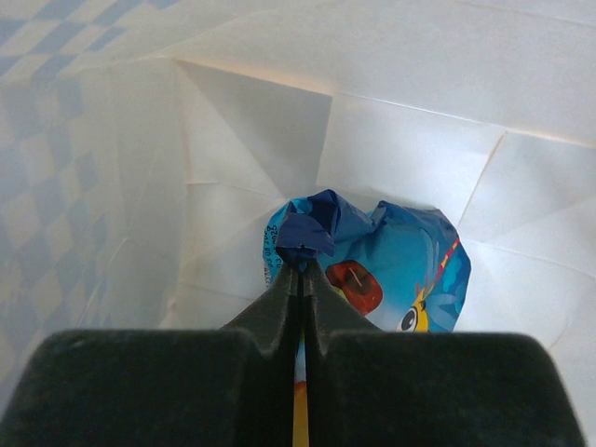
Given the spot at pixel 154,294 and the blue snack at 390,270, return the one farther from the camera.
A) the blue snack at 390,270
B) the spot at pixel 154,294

B

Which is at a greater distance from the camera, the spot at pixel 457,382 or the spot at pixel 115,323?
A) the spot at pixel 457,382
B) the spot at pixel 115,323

B

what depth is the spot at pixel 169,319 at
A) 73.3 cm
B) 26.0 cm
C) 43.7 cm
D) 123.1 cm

B

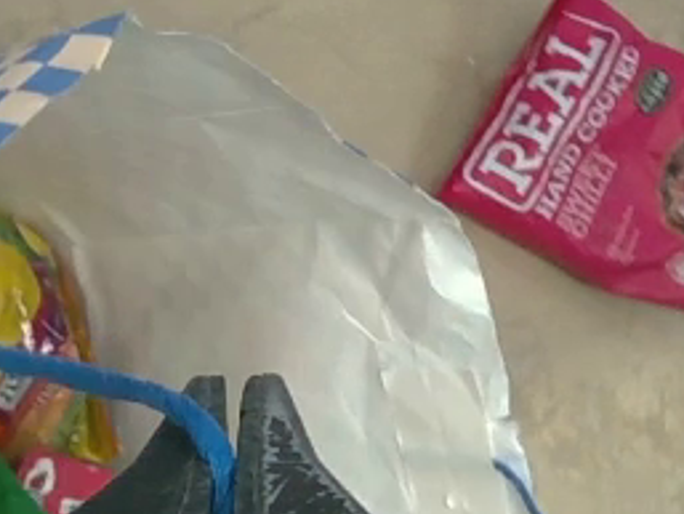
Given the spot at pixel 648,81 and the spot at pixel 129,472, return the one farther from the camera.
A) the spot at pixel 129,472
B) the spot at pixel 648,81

B

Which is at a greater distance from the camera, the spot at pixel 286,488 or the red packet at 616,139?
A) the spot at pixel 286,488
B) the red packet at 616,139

B

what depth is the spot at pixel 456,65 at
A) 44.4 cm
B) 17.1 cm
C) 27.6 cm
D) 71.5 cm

D

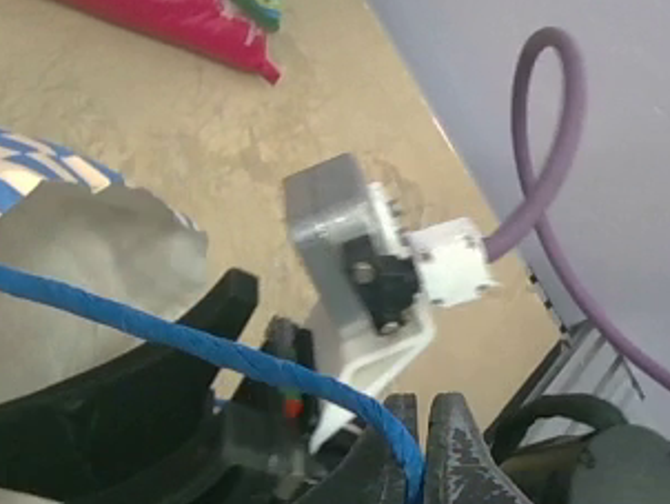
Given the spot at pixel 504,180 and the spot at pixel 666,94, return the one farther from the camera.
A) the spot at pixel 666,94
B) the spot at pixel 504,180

B

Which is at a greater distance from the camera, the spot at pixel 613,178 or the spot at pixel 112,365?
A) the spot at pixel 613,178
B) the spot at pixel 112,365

A

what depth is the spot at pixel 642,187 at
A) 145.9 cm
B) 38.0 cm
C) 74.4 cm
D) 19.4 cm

C

